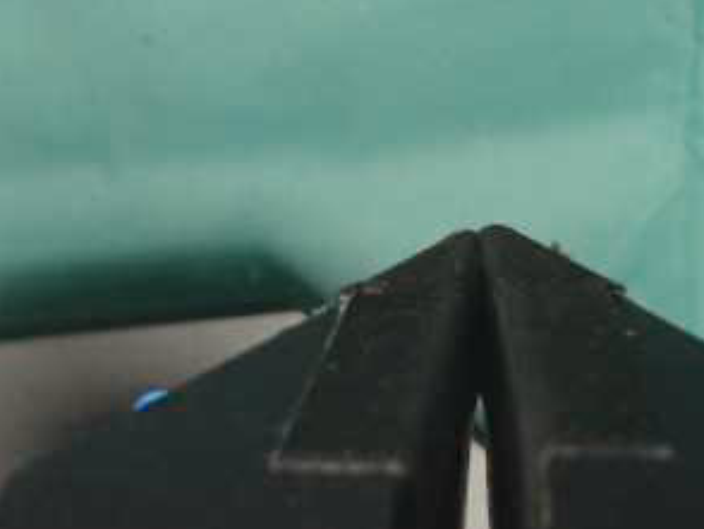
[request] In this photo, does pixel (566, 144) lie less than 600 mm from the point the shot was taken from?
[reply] yes
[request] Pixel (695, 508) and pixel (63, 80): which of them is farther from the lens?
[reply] pixel (63, 80)
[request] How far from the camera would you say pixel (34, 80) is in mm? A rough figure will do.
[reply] 369 mm
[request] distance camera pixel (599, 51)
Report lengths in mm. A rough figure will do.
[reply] 379 mm
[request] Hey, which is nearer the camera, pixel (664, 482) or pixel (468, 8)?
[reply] pixel (664, 482)
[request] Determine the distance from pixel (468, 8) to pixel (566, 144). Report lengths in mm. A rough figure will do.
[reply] 45 mm
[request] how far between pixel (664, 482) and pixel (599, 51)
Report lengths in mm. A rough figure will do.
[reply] 310 mm
